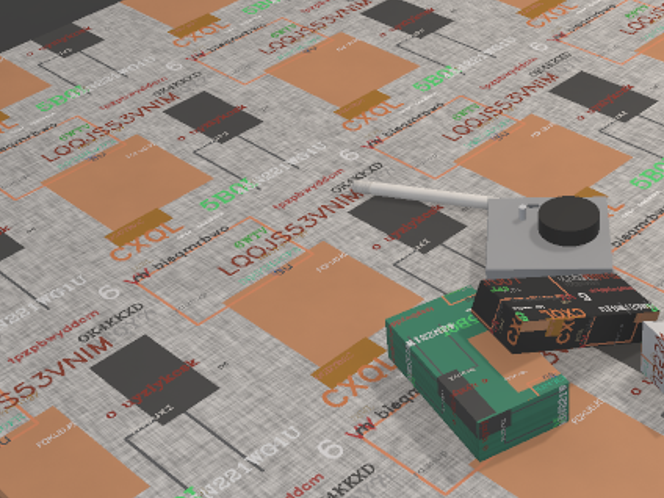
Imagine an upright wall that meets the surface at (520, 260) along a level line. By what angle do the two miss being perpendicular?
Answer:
1°
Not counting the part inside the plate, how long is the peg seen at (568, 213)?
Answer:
12mm
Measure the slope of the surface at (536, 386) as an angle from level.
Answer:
1°
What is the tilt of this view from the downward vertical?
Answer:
54°
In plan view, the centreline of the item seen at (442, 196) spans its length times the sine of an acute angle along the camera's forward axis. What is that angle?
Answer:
20°
